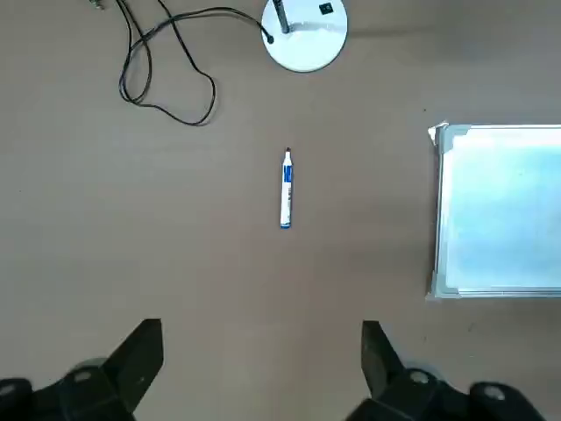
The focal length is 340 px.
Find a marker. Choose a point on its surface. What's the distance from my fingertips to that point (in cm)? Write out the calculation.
Where the fingertips would meet: pixel (263, 325), depth: about 15.6 cm
Marker: pixel (287, 164), depth: about 57.8 cm
Ahead = object depth - fingertip depth = 57.8 - 15.6 = 42.2 cm
Right of the fingertips: about 1.7 cm
Down from the fingertips: about -13.7 cm
Distance = sqrt(ahead^2 + right^2 + down^2) = sqrt(42.2^2 + 1.7^2 + (-13.7)^2) = 44.4 cm
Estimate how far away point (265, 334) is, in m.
0.620
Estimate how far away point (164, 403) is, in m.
0.643
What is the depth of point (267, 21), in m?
0.544
